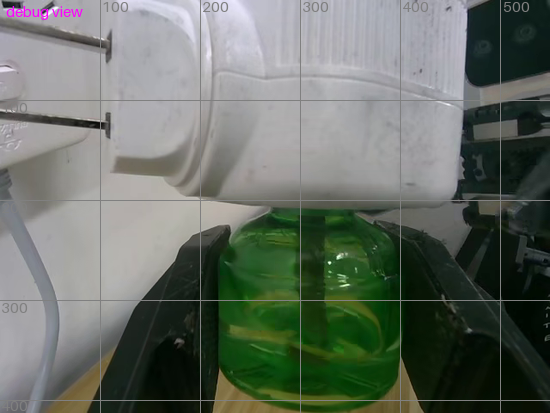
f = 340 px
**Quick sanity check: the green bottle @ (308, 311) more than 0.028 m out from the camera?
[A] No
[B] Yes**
[B]

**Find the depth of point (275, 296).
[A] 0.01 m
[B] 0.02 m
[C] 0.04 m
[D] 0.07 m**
[D]

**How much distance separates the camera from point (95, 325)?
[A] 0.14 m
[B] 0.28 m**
[B]

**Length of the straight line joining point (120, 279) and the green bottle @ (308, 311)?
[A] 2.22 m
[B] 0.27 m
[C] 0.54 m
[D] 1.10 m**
[B]

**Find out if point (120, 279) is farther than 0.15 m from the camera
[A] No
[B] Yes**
[B]

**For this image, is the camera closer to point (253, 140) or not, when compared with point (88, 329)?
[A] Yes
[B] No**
[A]

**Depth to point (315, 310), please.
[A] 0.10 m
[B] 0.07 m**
[B]

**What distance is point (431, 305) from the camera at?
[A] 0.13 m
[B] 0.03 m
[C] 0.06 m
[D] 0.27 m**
[C]

